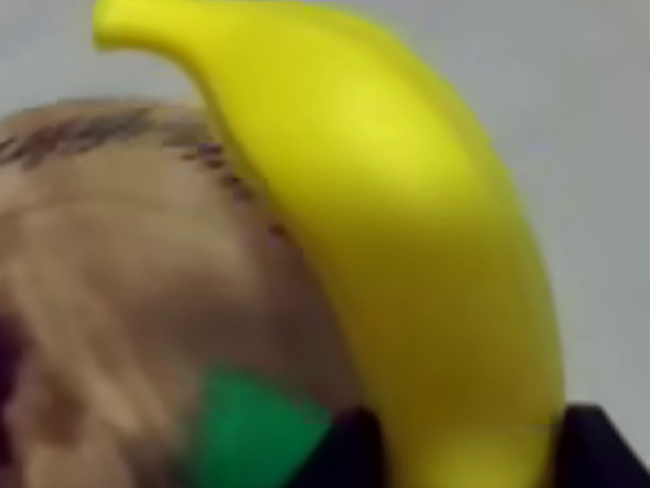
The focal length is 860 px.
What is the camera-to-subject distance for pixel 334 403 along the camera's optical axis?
39.0cm

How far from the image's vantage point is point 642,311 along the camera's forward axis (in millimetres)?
423

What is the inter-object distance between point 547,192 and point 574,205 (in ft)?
0.05

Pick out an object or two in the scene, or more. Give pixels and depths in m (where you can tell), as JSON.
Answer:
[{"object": "wooden board", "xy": [71, 269], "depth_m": 0.405}, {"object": "banana", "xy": [398, 236]}]

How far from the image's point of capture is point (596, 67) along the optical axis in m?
0.47

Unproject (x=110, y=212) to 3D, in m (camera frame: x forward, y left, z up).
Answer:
(0.413, 0.106, 0.016)

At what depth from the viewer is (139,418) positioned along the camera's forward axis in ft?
1.27

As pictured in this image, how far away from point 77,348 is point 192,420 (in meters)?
0.07

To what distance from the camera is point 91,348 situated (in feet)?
1.29

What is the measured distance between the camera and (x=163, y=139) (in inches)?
16.59

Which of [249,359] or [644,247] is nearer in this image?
[249,359]

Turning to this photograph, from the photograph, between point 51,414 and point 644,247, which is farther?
point 644,247

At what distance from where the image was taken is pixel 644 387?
0.41m

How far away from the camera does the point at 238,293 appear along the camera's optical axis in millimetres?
405

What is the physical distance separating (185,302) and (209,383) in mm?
54

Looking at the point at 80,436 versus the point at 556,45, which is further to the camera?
the point at 556,45

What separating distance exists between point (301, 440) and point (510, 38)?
0.858 feet

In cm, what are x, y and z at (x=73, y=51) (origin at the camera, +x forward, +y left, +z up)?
(44.0, 13.8, 10.2)
